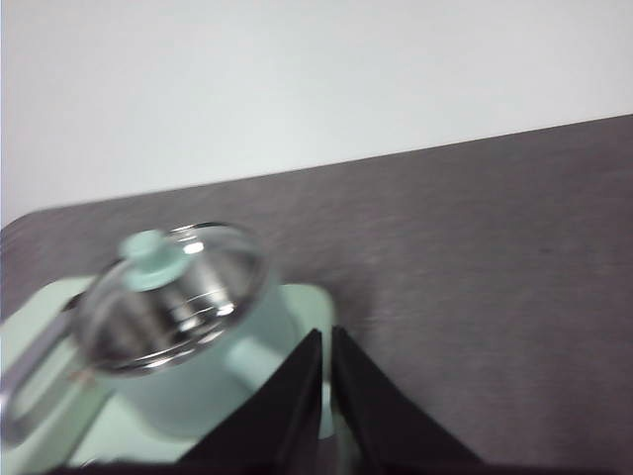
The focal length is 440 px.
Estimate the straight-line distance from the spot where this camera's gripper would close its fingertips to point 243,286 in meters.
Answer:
0.253

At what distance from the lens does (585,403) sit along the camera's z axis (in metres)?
0.332

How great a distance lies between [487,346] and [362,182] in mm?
364

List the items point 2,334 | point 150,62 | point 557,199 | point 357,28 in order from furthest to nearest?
point 150,62, point 357,28, point 557,199, point 2,334

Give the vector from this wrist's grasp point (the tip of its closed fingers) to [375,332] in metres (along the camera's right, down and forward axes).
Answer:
(0.049, 0.065, 0.318)

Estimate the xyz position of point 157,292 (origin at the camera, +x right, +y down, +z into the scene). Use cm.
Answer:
(-13.6, 4.6, 36.6)

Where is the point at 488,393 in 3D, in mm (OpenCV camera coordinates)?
(131, 126, 359)

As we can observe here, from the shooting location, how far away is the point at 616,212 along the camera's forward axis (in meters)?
0.488

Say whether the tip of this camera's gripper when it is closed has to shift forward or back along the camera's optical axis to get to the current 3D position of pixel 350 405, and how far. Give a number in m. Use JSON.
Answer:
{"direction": "back", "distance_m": 0.036}

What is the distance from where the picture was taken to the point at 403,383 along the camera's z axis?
387 mm

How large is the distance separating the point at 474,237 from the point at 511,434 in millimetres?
241

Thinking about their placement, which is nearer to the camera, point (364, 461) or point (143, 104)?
point (364, 461)

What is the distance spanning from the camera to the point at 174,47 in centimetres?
73.5

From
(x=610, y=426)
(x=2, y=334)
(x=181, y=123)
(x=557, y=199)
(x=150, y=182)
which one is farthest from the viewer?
(x=150, y=182)

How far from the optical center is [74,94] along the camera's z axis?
822 mm

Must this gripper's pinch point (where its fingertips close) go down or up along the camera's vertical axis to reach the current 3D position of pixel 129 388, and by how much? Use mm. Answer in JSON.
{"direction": "down", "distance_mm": 72}

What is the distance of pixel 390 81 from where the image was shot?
0.693 metres

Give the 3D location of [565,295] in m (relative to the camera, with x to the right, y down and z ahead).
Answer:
(0.223, 0.055, 0.416)

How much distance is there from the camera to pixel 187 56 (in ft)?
2.428

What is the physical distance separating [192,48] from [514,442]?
705 millimetres

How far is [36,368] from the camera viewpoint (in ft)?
1.143

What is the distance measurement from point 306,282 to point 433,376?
0.656 feet

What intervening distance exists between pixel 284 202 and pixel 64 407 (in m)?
0.432

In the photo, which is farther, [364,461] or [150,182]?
[150,182]

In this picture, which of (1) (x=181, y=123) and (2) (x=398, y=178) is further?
(1) (x=181, y=123)

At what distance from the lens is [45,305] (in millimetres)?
480

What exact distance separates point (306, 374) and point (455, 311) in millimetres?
368
